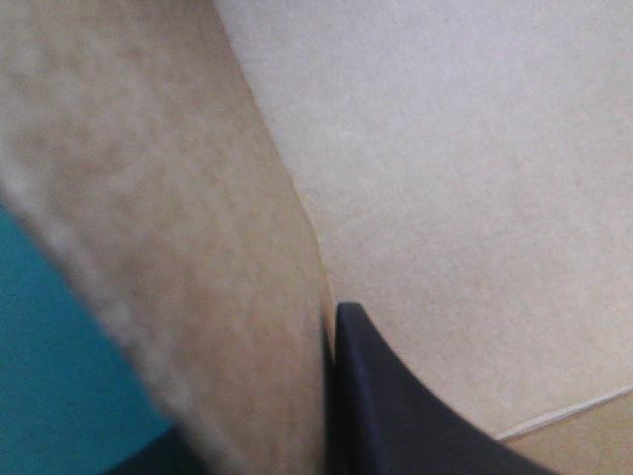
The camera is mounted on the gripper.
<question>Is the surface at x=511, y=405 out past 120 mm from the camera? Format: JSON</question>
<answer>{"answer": true}</answer>
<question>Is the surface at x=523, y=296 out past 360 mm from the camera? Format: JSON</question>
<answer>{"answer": false}</answer>
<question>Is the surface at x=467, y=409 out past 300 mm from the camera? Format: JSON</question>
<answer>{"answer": false}</answer>
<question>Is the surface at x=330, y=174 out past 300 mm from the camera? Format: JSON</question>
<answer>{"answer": false}</answer>
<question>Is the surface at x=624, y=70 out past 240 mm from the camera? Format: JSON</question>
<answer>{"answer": false}</answer>
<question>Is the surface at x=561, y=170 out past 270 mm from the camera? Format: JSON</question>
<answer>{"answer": false}</answer>
